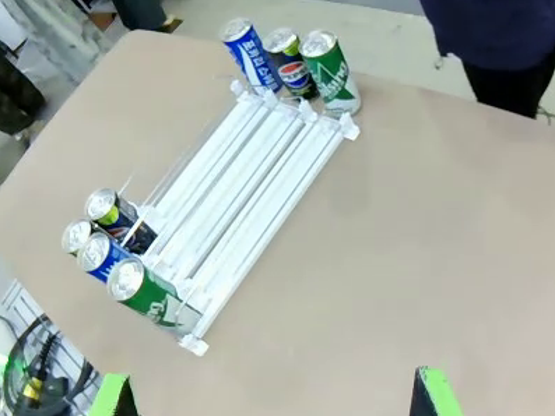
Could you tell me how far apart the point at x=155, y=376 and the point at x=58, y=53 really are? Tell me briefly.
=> They're about 2109 millimetres apart.
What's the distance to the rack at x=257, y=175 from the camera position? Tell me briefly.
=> I'd estimate 739 millimetres.
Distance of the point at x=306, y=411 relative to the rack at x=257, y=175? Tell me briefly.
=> About 344 millimetres, straight-line.
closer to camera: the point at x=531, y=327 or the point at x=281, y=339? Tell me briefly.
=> That would be the point at x=531, y=327.
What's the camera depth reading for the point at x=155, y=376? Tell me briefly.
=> Maybe 642 millimetres.
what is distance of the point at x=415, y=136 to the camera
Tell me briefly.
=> The depth is 671 millimetres.
